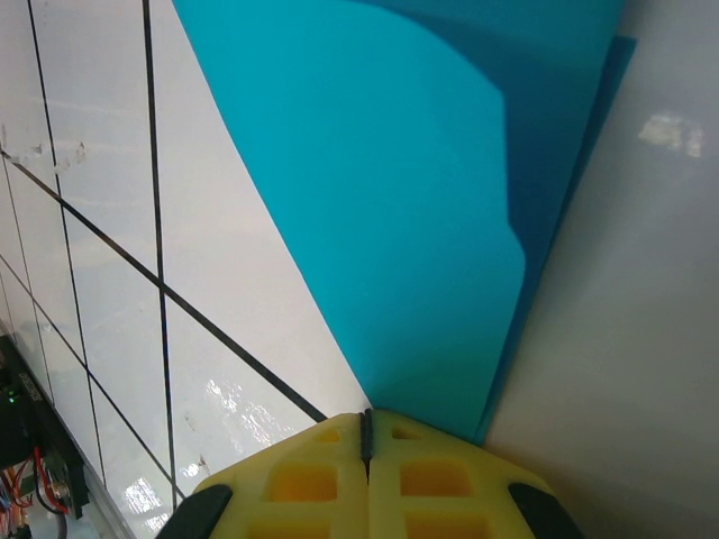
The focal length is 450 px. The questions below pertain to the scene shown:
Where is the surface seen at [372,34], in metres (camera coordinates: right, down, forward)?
(0.002, -0.037, 0.068)

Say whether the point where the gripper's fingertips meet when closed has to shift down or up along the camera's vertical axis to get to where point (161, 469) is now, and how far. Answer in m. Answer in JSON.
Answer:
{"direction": "down", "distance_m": 0.057}

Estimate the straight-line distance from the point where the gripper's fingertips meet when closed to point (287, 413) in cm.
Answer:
3.3

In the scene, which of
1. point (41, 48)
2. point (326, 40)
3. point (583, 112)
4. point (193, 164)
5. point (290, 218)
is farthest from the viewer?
point (41, 48)

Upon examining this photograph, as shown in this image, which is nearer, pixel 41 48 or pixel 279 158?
pixel 279 158

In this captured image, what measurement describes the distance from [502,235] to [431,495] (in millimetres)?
43

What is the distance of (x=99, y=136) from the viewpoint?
0.521ft

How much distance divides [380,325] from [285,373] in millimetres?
40

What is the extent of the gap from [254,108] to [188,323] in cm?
8.2

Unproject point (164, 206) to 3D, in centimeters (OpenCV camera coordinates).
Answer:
(-6.0, -2.1, 13.7)

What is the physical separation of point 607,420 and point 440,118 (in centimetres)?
4.9

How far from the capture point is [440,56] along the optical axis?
0.06m

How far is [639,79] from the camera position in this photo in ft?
0.16

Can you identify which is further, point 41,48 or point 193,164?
point 41,48

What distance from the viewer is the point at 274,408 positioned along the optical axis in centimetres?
12.2

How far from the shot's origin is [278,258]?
0.10 metres

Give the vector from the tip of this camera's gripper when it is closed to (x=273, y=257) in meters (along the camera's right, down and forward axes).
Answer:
(-0.022, -0.038, 0.012)

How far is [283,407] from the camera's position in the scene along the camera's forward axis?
0.12 m

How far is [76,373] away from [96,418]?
0.03 metres

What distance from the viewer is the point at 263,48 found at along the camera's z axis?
8.5 cm

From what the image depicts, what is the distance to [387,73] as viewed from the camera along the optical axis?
0.07m

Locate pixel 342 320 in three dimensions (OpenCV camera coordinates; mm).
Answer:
(-4, 10, 93)

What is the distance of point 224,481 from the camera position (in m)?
0.07

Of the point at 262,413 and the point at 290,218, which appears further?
the point at 262,413

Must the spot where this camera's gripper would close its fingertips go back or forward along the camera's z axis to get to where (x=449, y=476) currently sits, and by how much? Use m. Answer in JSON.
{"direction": "back", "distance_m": 0.023}

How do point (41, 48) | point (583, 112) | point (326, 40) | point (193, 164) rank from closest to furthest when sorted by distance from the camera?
point (583, 112)
point (326, 40)
point (193, 164)
point (41, 48)

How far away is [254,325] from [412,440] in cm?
5.8
